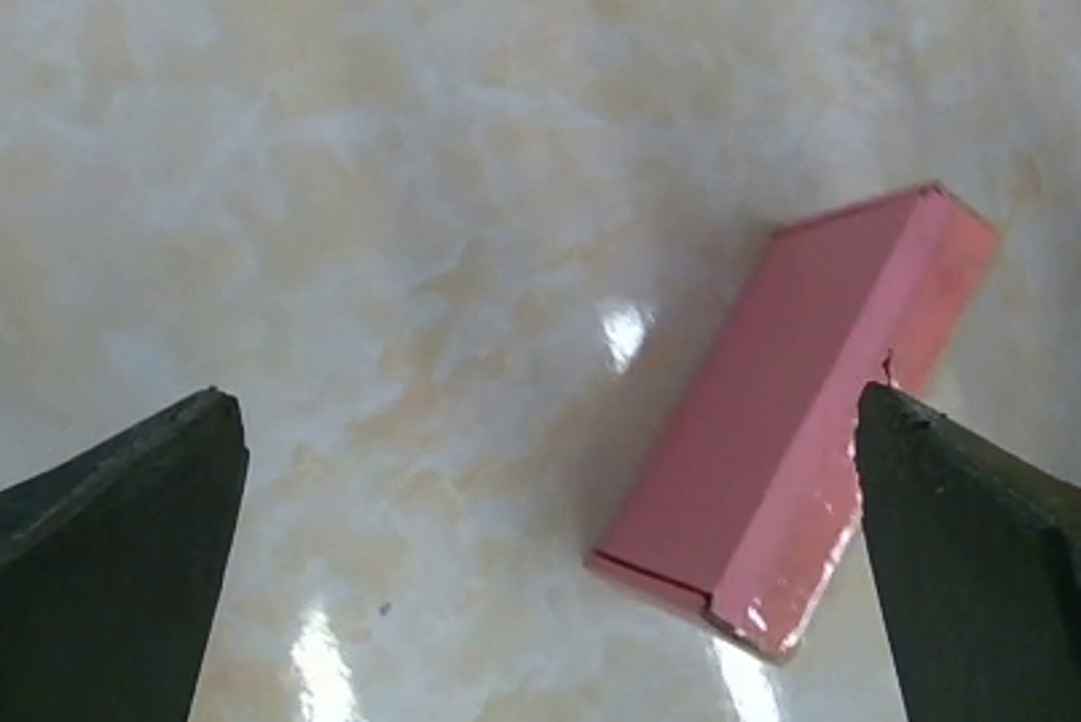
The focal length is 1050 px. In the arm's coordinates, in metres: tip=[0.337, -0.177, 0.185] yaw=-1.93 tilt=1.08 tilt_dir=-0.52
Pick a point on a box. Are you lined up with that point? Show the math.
Box: pixel (733, 527)
Where the gripper would land, going straight down: (391, 446)
Offset right in the picture ≈ 0.074 m
Offset up in the picture ≈ -0.020 m
Picture right, in the arm's axes = (cos(yaw), sin(yaw)) = (cos(-1.93), sin(-1.93)) = (-0.352, -0.936)
Picture up, in the arm's axes = (-sin(yaw), cos(yaw)) = (0.936, -0.352)
Move = offset right · picture right + offset up · picture up = 0.074 · (-0.352, -0.936) + (-0.020) · (0.936, -0.352) = (-0.045, -0.062) m
Goal = tip + move = (0.337, -0.177) + (-0.045, -0.062) = (0.292, -0.239) m
Distance to move = √((-0.045)² + (-0.062)²) = 0.077 m
Lined up (within 0.02 m)? 0.077 ≥ 0.02, so no
